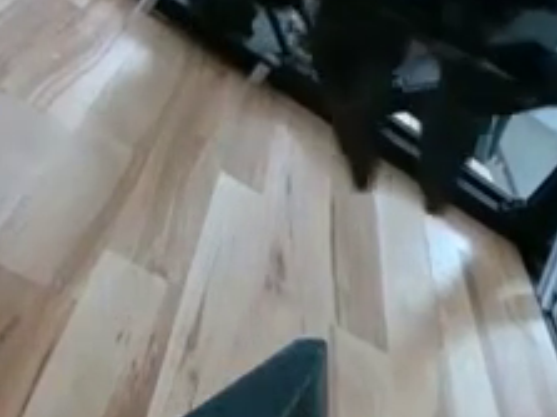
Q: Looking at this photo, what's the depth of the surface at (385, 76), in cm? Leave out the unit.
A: 37.2
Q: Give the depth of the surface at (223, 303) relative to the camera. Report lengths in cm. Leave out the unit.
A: 43.8
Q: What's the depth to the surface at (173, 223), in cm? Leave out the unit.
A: 47.4
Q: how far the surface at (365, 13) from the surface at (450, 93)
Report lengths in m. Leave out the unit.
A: 0.077
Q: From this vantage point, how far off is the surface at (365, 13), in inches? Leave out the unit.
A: 14.3
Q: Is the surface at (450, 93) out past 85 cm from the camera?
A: no
